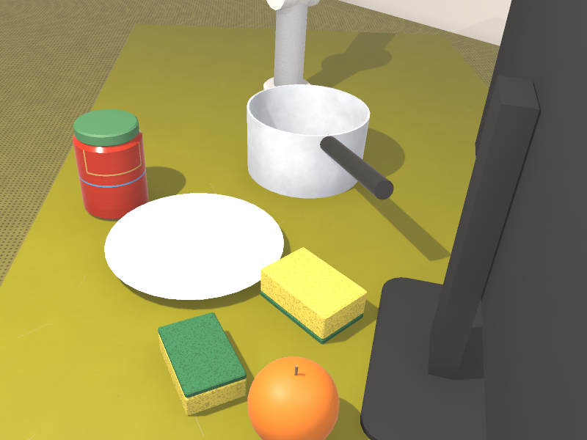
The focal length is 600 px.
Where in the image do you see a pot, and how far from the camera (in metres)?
(308, 155), 0.773 metres

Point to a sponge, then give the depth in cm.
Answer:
(312, 294), 59.8 cm

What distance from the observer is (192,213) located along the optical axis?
755 mm

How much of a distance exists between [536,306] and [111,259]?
47.2 cm

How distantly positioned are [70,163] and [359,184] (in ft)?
1.352

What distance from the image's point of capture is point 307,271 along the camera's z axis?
0.627 meters

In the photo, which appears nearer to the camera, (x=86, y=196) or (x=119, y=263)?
(x=119, y=263)

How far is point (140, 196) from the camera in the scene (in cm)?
74.7

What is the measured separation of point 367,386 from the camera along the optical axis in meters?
0.541

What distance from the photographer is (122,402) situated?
20.65 inches

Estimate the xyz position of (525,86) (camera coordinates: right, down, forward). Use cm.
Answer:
(16.7, -9.6, 43.1)

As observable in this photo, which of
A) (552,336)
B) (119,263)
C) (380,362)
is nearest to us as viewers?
(552,336)

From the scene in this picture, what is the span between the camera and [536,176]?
380mm

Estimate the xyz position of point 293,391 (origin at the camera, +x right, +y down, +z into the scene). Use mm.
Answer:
(0, 132, 461)

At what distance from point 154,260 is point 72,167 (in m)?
0.256

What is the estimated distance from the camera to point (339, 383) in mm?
555

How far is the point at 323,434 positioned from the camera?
0.469 metres

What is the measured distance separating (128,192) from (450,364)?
423mm

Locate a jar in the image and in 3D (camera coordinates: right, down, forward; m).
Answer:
[110, 163], at (-0.213, -0.066, 0.696)
